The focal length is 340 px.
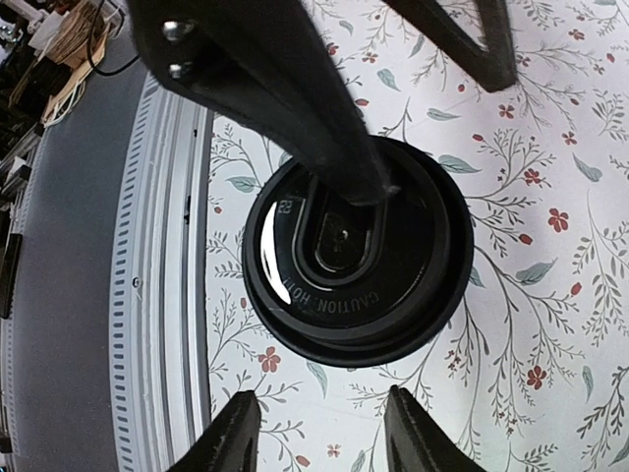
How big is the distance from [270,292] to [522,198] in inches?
7.26

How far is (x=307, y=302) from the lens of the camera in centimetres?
11.1

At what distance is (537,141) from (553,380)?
168 millimetres

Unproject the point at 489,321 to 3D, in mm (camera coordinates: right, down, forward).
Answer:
(110, 55, 188)

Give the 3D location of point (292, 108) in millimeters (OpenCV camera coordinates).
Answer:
(-5, -28, 71)

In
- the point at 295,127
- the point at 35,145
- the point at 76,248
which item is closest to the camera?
the point at 295,127

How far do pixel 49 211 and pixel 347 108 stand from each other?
569 mm

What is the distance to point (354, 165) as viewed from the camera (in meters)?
0.076

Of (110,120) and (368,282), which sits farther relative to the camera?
(110,120)

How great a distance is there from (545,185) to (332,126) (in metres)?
0.202

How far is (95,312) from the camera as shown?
0.316m

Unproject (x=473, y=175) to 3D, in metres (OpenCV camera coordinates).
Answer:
(0.111, -0.041, 0.217)

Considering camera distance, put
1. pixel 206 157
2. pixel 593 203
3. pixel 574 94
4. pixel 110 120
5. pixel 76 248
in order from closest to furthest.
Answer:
pixel 593 203
pixel 574 94
pixel 206 157
pixel 76 248
pixel 110 120

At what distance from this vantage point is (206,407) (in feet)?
0.783

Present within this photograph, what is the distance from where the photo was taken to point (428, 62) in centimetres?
25.6

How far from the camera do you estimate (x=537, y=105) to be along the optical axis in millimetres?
211

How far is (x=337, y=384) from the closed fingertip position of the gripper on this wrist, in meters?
0.128

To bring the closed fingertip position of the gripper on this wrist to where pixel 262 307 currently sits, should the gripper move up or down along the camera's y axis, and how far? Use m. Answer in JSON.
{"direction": "up", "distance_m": 0.026}

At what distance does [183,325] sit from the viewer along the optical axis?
0.267m

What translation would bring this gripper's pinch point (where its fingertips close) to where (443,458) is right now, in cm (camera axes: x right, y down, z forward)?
(2.5, -0.6, -3.9)

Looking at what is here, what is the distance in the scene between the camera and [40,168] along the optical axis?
49.7 cm

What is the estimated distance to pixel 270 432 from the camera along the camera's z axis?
0.216m

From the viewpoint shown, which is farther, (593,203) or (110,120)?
(110,120)

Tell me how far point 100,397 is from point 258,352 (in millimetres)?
217

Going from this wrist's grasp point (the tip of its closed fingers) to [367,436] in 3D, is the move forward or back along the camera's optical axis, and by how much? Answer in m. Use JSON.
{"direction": "forward", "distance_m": 0.100}

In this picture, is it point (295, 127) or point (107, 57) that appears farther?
point (107, 57)

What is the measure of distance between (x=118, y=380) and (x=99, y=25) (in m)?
0.729
